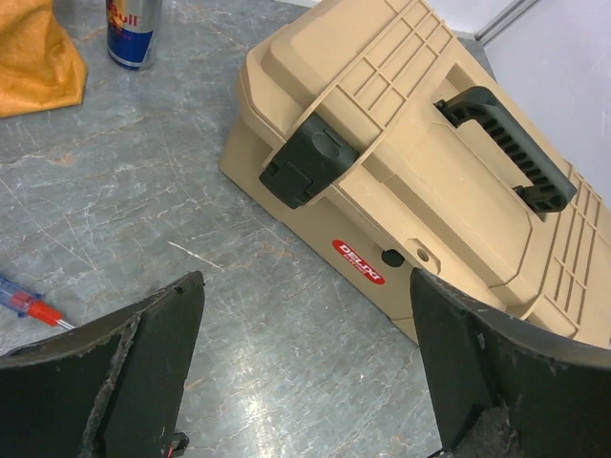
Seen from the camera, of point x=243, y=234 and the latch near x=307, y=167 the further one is point x=243, y=234.
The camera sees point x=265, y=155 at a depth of 36.7cm.
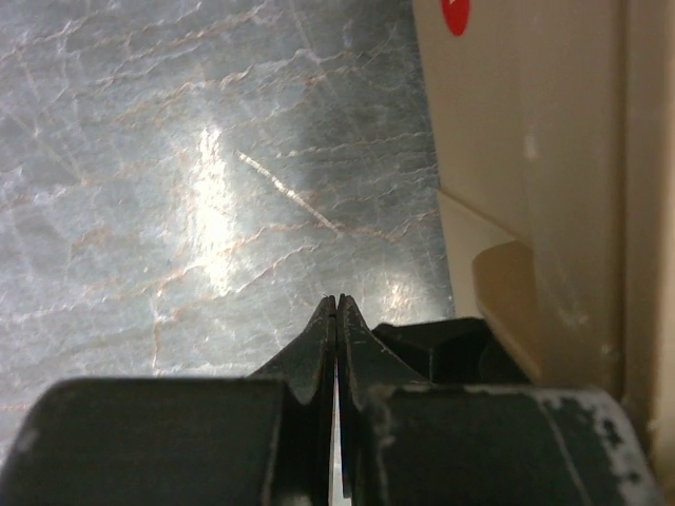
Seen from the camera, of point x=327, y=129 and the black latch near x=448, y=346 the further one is point x=327, y=129.
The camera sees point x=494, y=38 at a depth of 11.1cm.
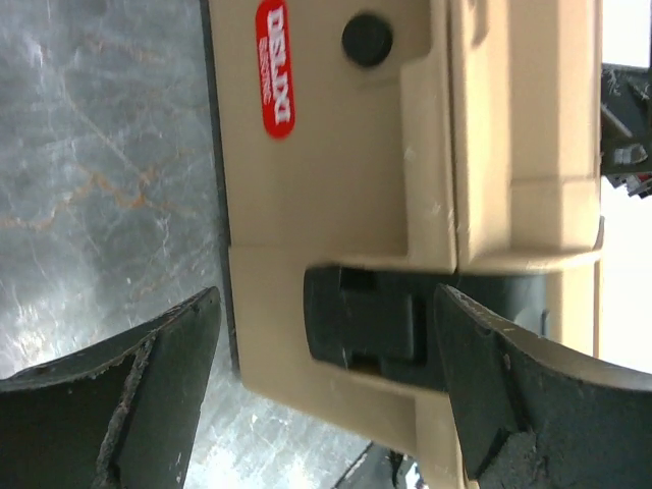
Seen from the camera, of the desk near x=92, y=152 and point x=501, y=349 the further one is the desk near x=92, y=152.
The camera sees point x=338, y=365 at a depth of 20.5cm.
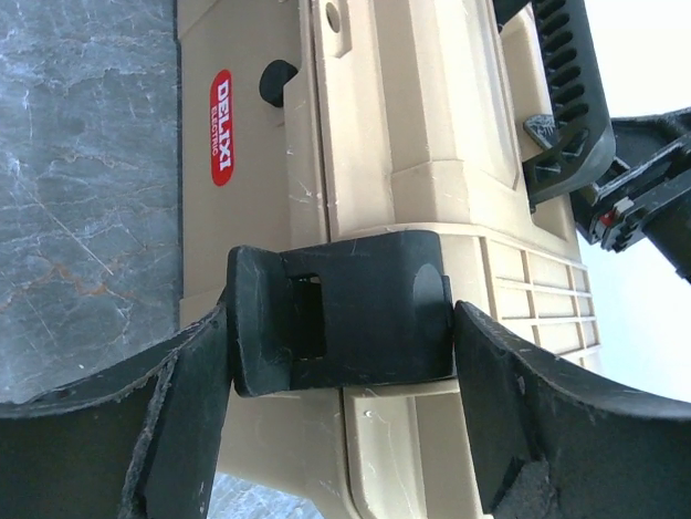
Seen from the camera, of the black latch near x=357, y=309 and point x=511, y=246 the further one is point x=511, y=246.
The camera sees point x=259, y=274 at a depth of 14.3cm.
